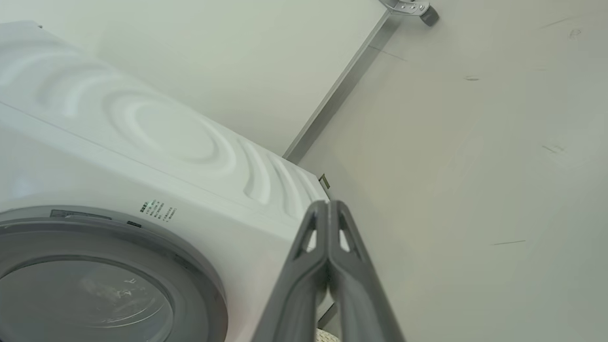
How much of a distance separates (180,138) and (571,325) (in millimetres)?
701

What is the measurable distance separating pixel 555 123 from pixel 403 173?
11.76 inches

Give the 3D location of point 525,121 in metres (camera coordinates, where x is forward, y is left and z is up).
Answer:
(0.503, -0.352, 0.080)

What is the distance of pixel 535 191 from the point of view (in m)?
0.439

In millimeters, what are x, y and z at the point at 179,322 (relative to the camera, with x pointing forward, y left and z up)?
(578, 233, -282)

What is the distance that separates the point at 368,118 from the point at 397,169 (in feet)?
0.836

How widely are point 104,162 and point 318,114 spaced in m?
0.742

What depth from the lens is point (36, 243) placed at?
461 millimetres

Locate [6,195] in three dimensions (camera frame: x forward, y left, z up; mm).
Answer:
(447, 414, -34)

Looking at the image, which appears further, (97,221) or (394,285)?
(394,285)

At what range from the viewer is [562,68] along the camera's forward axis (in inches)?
19.12

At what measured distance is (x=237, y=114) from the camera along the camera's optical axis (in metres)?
1.051

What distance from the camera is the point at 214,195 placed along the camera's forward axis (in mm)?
557

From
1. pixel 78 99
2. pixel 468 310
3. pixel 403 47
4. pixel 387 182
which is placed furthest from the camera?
pixel 403 47

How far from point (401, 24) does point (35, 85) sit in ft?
2.986

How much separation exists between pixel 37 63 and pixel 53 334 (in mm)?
495

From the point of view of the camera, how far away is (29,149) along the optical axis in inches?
16.94

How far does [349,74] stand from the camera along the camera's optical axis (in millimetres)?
1172

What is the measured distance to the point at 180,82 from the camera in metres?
0.987

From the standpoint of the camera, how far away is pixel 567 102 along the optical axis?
0.455 metres

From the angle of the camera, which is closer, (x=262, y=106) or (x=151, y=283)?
(x=151, y=283)

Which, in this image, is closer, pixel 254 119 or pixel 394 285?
pixel 394 285

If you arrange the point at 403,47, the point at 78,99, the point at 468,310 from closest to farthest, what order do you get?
the point at 468,310 < the point at 78,99 < the point at 403,47
